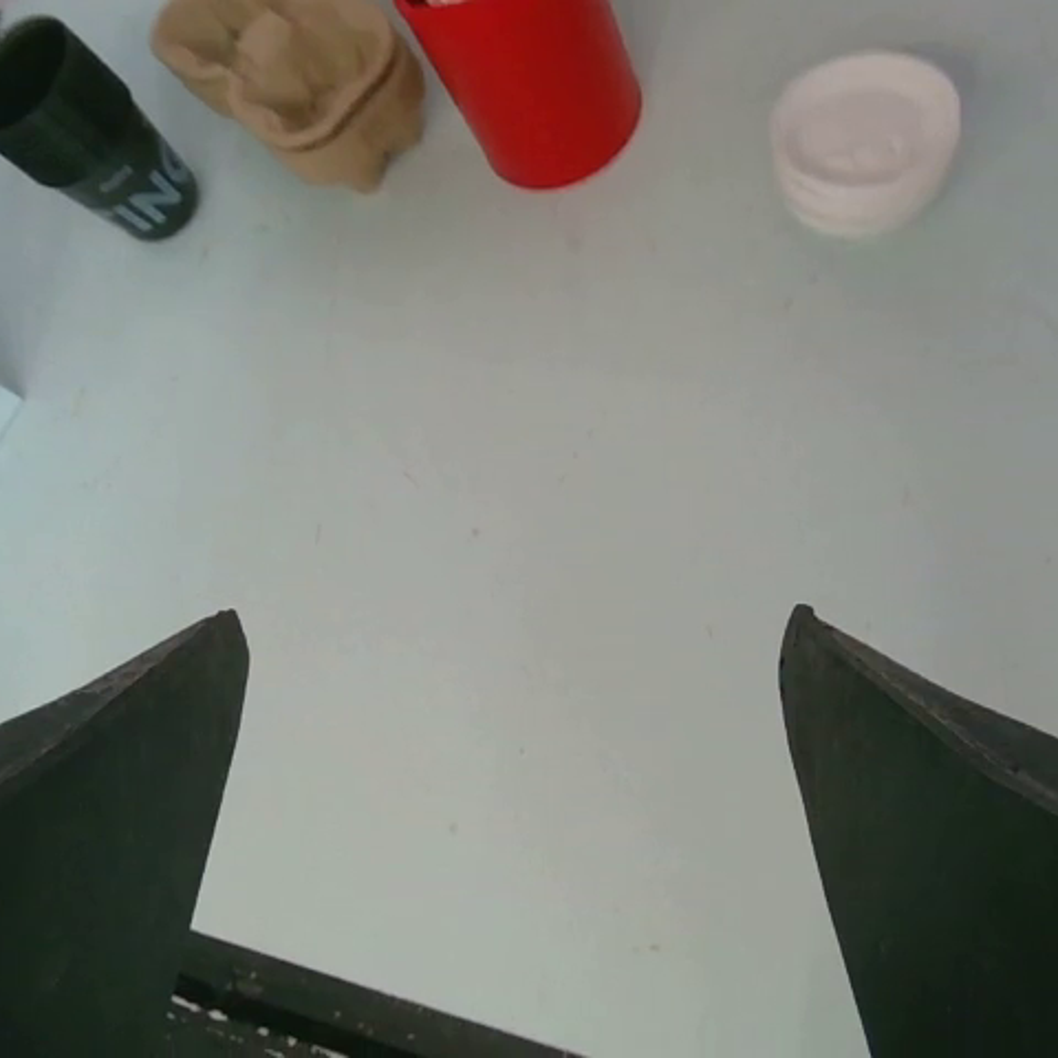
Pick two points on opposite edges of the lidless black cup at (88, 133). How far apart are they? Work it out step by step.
Actual span ≈ 8.2 cm
Edge pixels: (41, 184), (129, 91)
Span in pixels = sqrt((129 - 41)^2 + (184 - 91)^2) = 128 px
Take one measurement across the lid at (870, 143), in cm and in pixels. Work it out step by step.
Actual span ≈ 9.0 cm
Edge pixels: (774, 143), (957, 143)
Span in pixels = 957 - 774 = 183 px
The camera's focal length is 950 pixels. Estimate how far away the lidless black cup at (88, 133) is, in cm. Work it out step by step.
Distance = focal length * actual span / span in pixels = 950 * 8.2 / 128 = 60.9 cm
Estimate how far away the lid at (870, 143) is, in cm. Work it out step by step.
Distance = focal length * actual span / span in pixels = 950 * 9.0 / 183 = 46.7 cm
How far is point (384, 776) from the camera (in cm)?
52.1
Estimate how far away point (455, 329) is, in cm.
58.8
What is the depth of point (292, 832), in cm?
53.1
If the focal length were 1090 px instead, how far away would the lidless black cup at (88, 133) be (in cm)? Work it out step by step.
Distance = focal length * actual span / span in pixels = 1090 * 8.2 / 128 = 69.8 cm
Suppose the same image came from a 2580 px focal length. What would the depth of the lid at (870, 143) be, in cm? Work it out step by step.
Distance = focal length * actual span / span in pixels = 2580 * 9.0 / 183 = 126.9 cm
